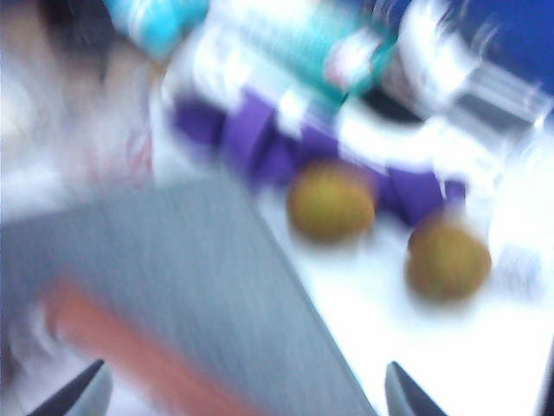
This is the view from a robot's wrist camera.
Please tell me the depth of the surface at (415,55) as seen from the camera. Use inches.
17 inches
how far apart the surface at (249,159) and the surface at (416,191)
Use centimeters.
14 centimeters
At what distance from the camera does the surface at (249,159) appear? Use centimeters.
32 centimeters
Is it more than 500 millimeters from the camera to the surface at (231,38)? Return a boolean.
False
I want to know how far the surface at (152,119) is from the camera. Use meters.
0.38 meters
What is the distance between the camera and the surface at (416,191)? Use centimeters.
32 centimeters
